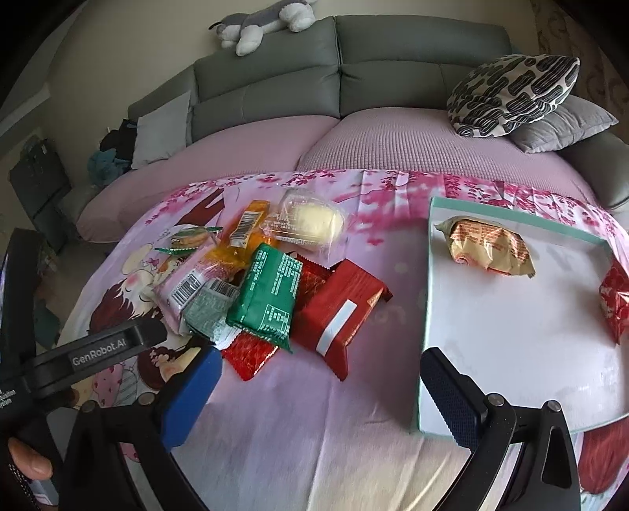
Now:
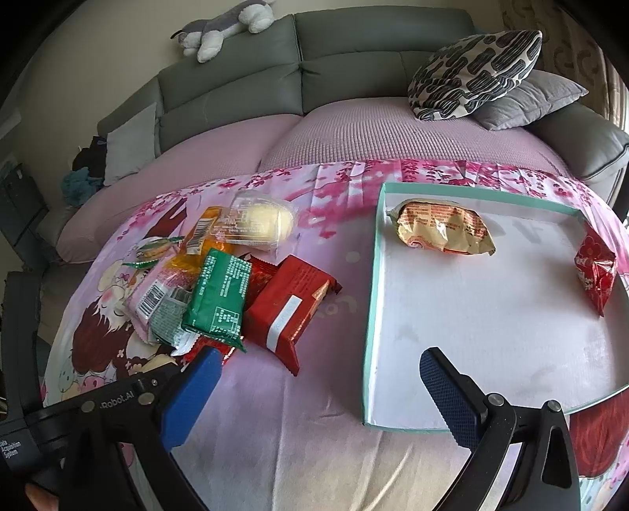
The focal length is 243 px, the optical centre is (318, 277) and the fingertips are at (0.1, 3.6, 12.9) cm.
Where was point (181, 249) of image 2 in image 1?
[222, 240]
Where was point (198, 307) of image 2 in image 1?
[248, 303]
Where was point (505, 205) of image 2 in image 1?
[541, 230]
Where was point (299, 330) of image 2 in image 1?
[353, 335]
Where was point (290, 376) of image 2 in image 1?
[336, 381]
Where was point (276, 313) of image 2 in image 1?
[331, 316]
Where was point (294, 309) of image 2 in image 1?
[349, 314]
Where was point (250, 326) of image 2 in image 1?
[300, 328]
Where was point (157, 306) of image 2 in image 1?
[192, 296]
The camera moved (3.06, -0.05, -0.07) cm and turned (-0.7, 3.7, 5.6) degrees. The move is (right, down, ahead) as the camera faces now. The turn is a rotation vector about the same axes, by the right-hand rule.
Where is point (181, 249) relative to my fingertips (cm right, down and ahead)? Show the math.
In image 1: (222, 240)
Lens distortion: too large to triangulate
Estimated depth ~ 23.4 cm
Right of the camera ~ -15.1 cm
Down from the camera ~ -3.1 cm
From the fingertips = (right, down, depth) - fingertips = (-15.1, -3.1, 23.4) - (0.1, 3.6, 12.9) = (-15.2, -6.7, 10.5) cm
Between the fingers? no
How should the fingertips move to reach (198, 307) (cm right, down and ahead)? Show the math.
In image 1: (248, 303)
Lens distortion: too large to triangulate
Estimated depth ~ 16.2 cm
Right of the camera ~ -8.9 cm
Down from the camera ~ 2.2 cm
From the fingertips = (right, down, depth) - fingertips = (-8.9, 2.2, 16.2) - (0.1, 3.6, 12.9) = (-9.0, -1.4, 3.3) cm
Between the fingers? no
